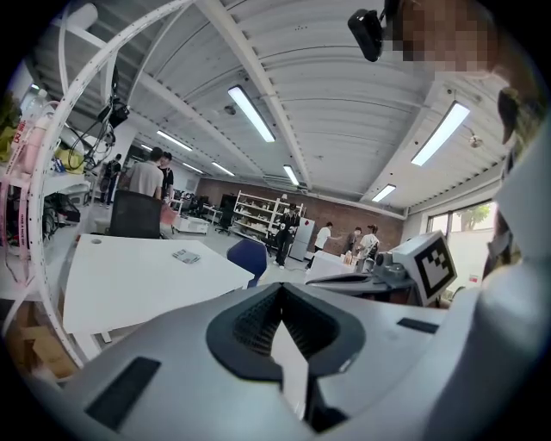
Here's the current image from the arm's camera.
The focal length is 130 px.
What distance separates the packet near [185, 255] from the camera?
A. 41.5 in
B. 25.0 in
B
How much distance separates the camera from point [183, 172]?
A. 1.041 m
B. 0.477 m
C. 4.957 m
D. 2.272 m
C
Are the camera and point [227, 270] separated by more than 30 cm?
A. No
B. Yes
B
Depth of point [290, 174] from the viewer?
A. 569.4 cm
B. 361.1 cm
B
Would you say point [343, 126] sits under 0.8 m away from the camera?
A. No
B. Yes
A
